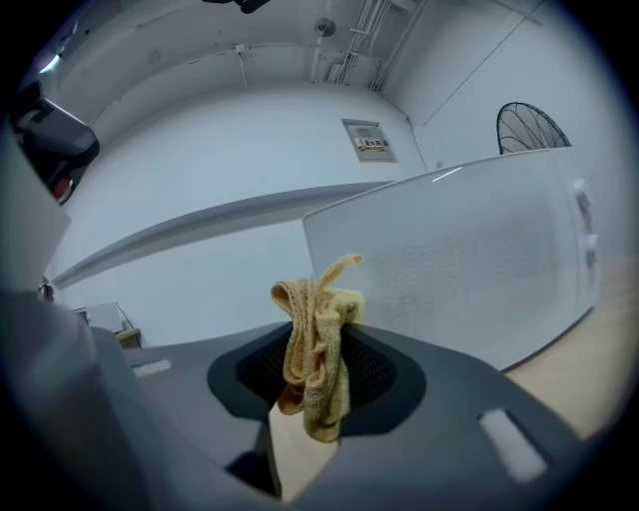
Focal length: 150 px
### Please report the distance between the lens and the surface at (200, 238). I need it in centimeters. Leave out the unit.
96.4

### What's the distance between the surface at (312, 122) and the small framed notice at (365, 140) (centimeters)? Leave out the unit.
53.3

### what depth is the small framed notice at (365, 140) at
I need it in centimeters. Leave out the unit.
123.1

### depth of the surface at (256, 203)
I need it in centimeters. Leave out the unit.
101.3

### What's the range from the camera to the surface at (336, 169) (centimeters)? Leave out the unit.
107.5

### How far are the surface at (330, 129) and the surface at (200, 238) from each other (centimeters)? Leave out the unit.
141.7

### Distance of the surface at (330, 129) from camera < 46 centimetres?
Nope.

